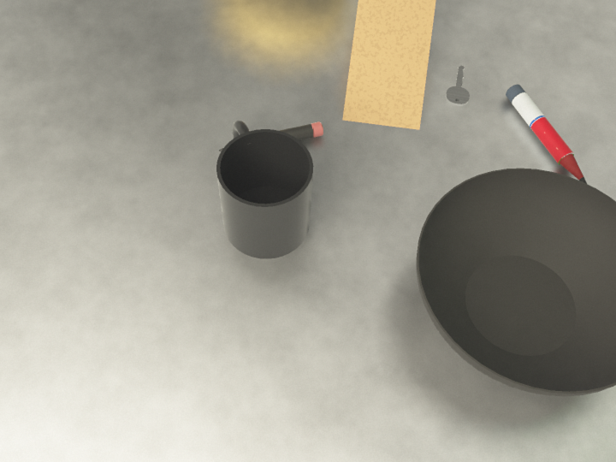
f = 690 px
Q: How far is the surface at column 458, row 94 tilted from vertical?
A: 90°
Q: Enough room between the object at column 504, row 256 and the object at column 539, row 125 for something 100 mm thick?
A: no
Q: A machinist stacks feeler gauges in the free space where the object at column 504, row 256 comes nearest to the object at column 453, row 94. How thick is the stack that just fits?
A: 143 mm
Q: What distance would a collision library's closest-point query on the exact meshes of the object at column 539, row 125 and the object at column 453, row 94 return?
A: 37 mm
